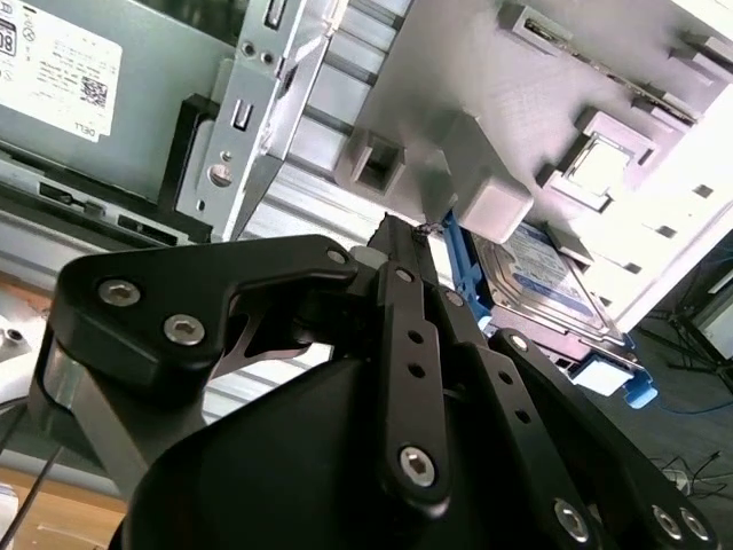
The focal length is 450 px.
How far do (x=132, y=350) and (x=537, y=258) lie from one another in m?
0.281

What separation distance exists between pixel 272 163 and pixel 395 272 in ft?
0.758

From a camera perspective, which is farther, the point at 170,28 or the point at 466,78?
the point at 466,78

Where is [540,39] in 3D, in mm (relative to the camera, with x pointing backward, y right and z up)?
(-276, 108, 143)

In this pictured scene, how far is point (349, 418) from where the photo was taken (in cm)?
7.6

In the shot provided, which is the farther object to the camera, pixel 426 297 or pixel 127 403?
pixel 426 297

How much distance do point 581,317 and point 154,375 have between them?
0.803 ft

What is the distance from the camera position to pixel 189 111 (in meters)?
0.170

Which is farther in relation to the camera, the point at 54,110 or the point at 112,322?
the point at 54,110

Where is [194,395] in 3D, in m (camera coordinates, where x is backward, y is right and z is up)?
(-0.074, -0.028, -0.020)

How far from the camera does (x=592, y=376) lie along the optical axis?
0.808ft

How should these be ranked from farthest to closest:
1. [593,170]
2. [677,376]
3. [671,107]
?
[677,376] → [593,170] → [671,107]

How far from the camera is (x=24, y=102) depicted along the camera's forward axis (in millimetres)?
181

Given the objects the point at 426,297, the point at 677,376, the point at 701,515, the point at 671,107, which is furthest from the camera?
the point at 677,376

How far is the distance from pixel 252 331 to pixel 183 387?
0.032m

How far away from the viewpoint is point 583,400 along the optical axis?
10.4cm

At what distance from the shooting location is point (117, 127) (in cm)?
18.5

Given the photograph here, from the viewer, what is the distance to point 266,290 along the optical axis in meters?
0.095

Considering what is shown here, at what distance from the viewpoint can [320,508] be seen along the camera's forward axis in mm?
60

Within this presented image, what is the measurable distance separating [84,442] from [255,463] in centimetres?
4.0

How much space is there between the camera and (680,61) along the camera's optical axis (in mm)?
295

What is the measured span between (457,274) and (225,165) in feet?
0.484

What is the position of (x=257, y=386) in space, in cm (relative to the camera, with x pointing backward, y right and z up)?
(-48.2, -11.5, -12.2)
